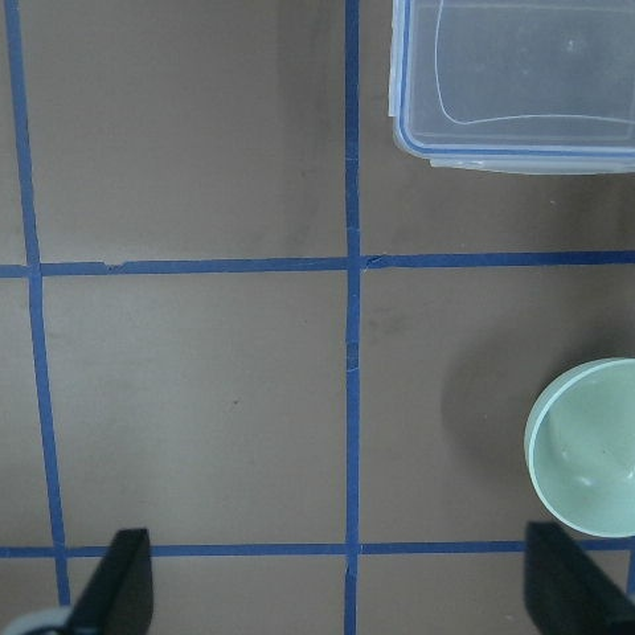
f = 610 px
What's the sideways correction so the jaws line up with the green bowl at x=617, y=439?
Right by 0.249 m

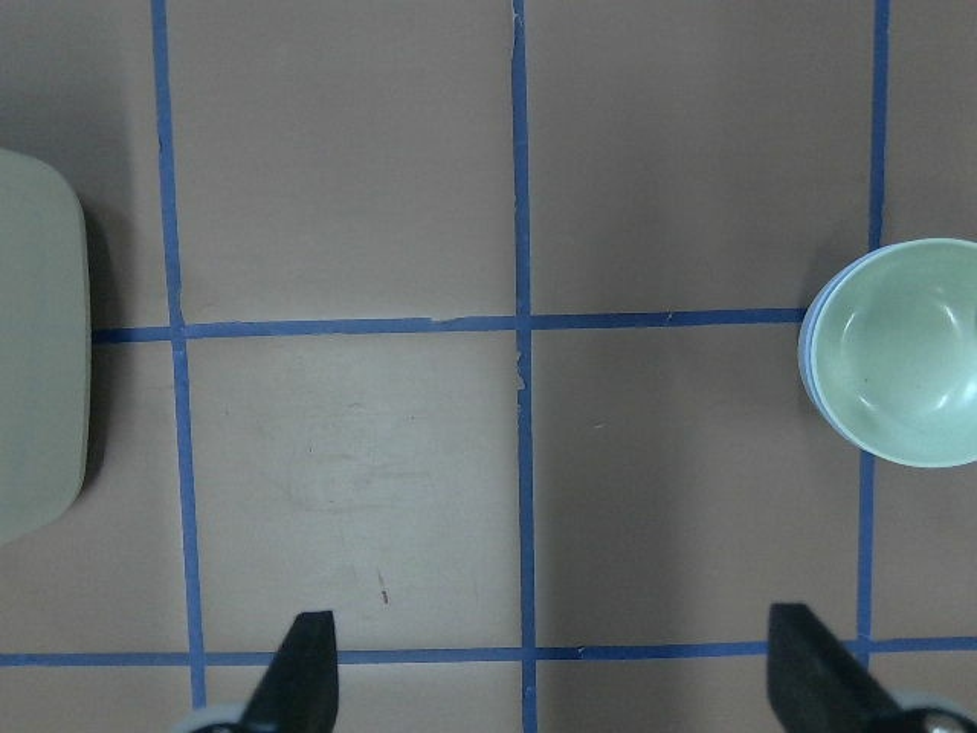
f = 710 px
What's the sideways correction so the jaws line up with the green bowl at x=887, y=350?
Right by 0.260 m

